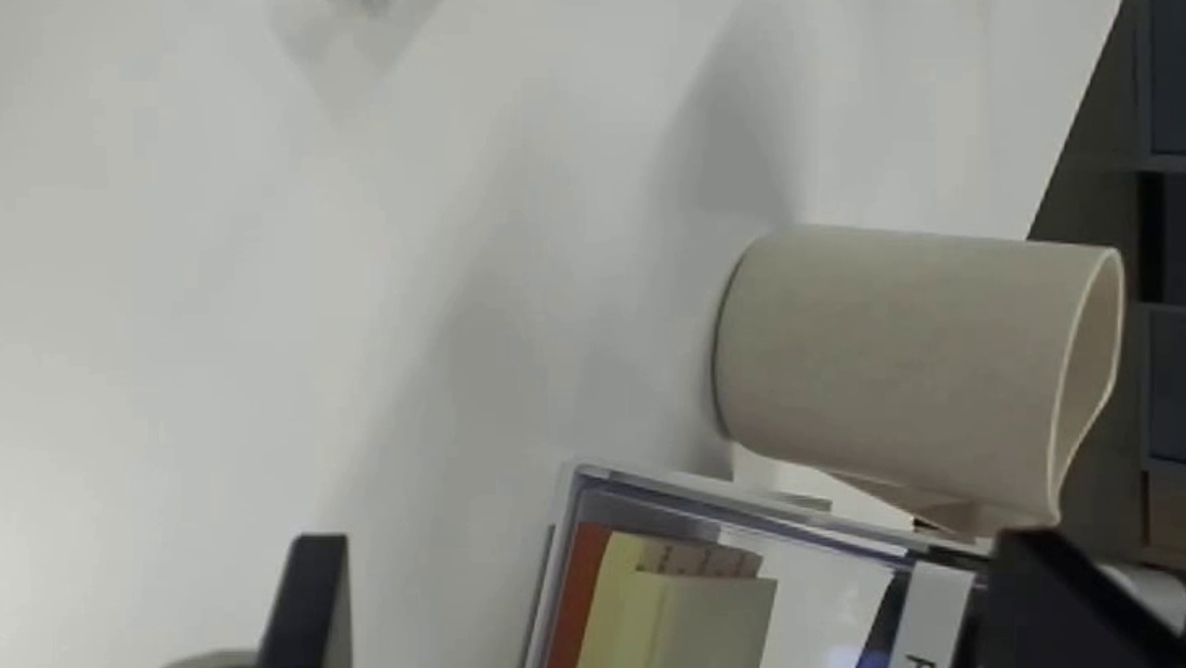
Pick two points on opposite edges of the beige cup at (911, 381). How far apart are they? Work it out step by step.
Real span ≈ 12.6 cm
Edge pixels: (715, 366), (1108, 396)
Span in the image = √((1108 − 715)² + (396 − 366)²) = 394 px
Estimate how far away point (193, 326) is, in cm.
21.1
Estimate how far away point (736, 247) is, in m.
0.379
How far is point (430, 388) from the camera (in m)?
0.268
